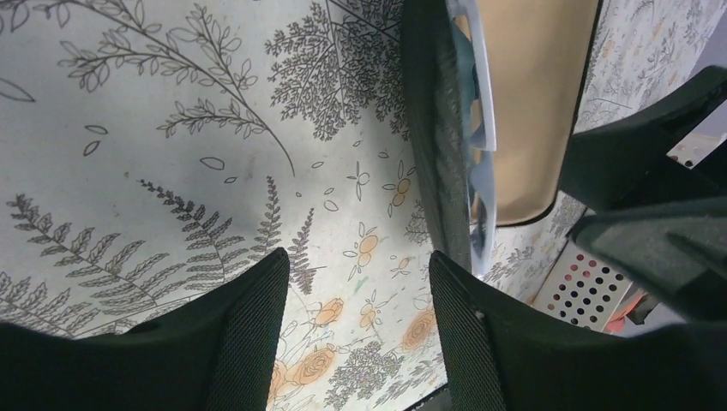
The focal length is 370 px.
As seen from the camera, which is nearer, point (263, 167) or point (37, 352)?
point (37, 352)

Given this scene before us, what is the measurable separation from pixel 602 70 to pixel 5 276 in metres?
0.394

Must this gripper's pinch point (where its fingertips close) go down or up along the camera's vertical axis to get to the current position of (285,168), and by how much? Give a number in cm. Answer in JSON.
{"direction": "up", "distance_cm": 3.5}

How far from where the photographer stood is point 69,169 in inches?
3.87

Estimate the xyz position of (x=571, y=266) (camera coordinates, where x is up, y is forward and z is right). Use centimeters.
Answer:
(-7.4, 47.1, 26.5)

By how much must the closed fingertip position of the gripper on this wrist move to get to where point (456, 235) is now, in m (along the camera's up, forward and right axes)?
(0.008, 0.004, 0.040)

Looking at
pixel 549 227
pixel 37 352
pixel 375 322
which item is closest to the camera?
pixel 37 352

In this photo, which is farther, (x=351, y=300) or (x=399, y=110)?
(x=351, y=300)

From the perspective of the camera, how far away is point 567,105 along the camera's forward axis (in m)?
0.171

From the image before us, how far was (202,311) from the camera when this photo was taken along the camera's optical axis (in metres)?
0.085

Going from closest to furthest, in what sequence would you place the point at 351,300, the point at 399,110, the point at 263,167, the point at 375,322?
the point at 263,167 → the point at 399,110 → the point at 351,300 → the point at 375,322

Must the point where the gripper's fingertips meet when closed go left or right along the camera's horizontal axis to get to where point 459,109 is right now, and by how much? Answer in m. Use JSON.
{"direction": "right", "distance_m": 0.035}

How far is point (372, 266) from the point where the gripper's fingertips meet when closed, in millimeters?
65

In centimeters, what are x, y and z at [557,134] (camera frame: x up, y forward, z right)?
(3.6, 17.6, 9.2)

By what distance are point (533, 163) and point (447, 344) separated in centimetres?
10.6

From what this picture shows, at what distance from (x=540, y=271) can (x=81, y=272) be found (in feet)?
1.530

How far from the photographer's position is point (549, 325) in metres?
0.075

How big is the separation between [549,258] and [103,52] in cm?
48.5

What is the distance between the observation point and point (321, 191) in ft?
0.531

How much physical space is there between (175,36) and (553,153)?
16.6 centimetres

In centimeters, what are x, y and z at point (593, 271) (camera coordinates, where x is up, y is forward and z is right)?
(-7.7, 45.4, 28.4)

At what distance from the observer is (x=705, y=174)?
20.0 centimetres

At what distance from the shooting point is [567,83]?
163 mm

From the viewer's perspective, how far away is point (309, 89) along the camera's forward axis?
13.6 centimetres

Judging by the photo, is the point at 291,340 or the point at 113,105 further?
the point at 291,340

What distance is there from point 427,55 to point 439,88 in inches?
0.52

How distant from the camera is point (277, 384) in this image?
201 millimetres
